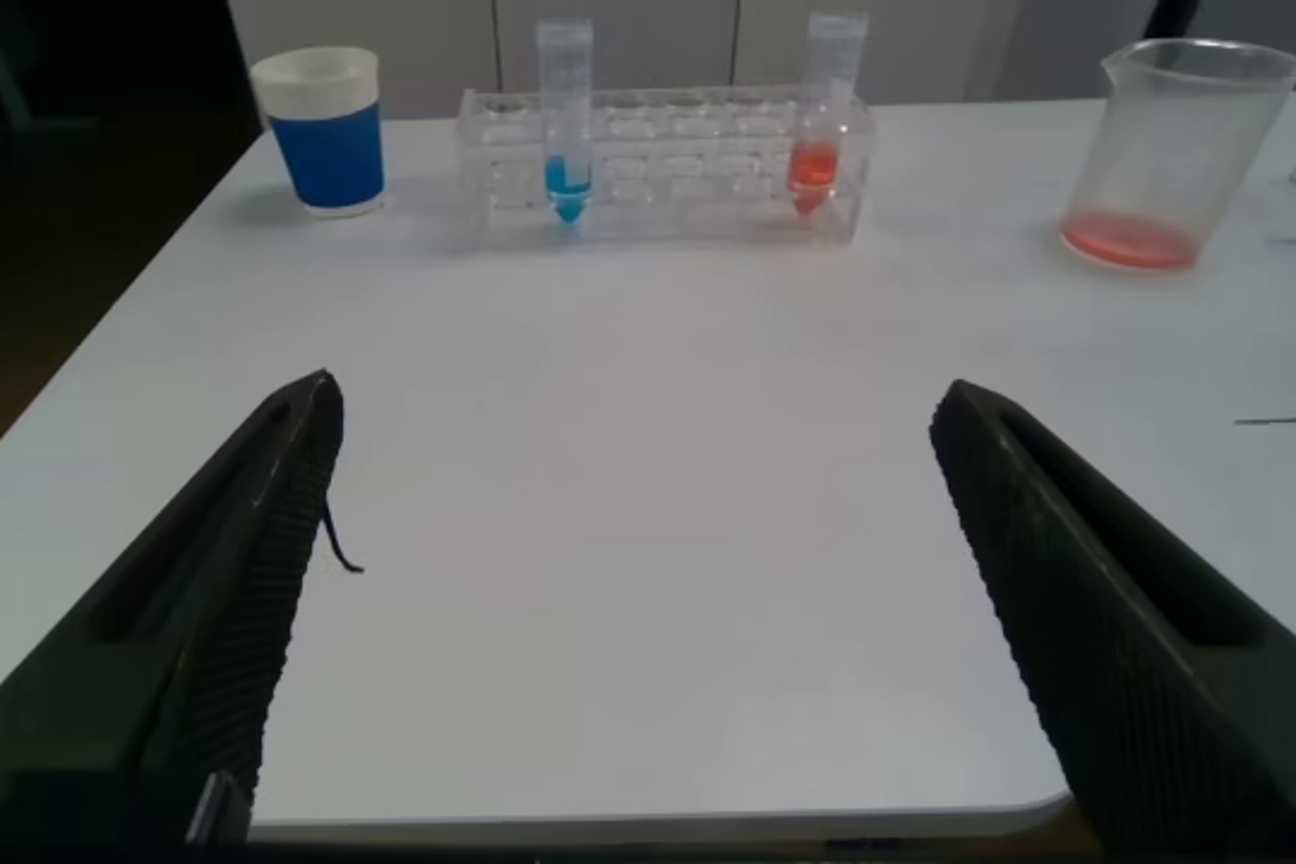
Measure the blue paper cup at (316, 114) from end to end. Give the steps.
True size ≈ 10.7 cm
Edges: (313, 49), (321, 215)
Size in the image = √((321 − 313)² + (215 − 49)²) = 166 px
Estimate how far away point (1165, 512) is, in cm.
30.1
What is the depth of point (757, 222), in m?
0.482
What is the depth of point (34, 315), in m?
1.939
